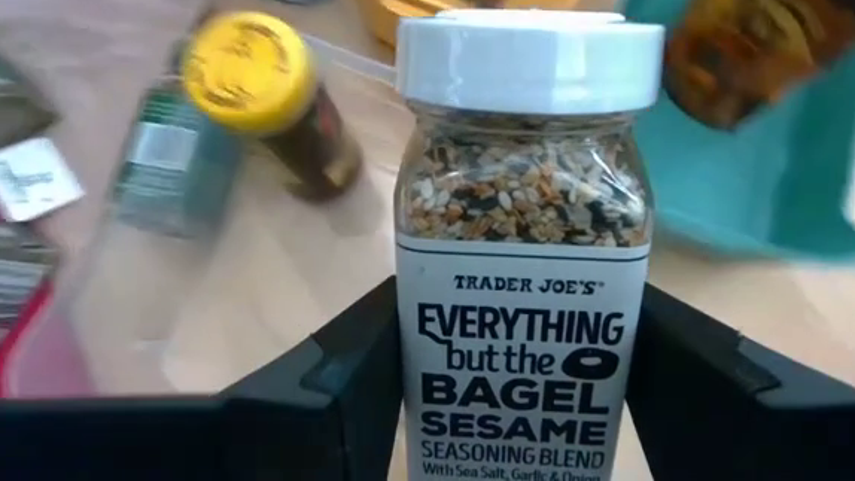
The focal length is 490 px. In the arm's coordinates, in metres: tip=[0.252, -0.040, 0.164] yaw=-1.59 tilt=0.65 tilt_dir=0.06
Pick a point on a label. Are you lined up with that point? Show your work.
Label: at (423, 390)
Where the gripper would land if lowered straight down: (516, 293)
Offset right in the image ≈ -0.017 m
Offset up in the image ≈ -0.020 m
Image right, in the arm's axes = (cos(yaw), sin(yaw)) = (cos(-1.59), sin(-1.59)) = (-0.019, -1.000)
Image up, in the arm's axes = (-sin(yaw), cos(yaw)) = (1.000, -0.019)
Move = offset right * image right + offset up * image up = -0.017 * (-0.019, -1.000) + (-0.020) * (1.000, -0.019) = (-0.020, 0.017) m
Goal = tip + move = (0.252, -0.040) + (-0.020, 0.017) = (0.232, -0.023) m
Distance to move = sqrt((-0.020)^2 + 0.017^2) = 0.026 m
Lined up (within 0.02 m)? 0.026 >= 0.02, so no
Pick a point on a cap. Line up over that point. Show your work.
Cap: at (526, 60)
Where the gripper would land if lowered straight down: (516, 293)
Offset right in the image ≈ 0.000 m
Offset up in the image ≈ 0.024 m
Image right, in the arm's axes = (cos(yaw), sin(yaw)) = (cos(-1.59), sin(-1.59)) = (-0.019, -1.000)
Image up, in the arm's axes = (-sin(yaw), cos(yaw)) = (1.000, -0.019)
Move = offset right * image right + offset up * image up = 0.000 * (-0.019, -1.000) + 0.024 * (1.000, -0.019) = (0.024, 0.000) m
Goal = tip + move = (0.252, -0.040) + (0.024, 0.000) = (0.276, -0.040) m
Distance to move = sqrt(0.024^2 + 0.000^2) = 0.024 m
Already lined up (within 0.02 m)? 0.024 >= 0.02, so no
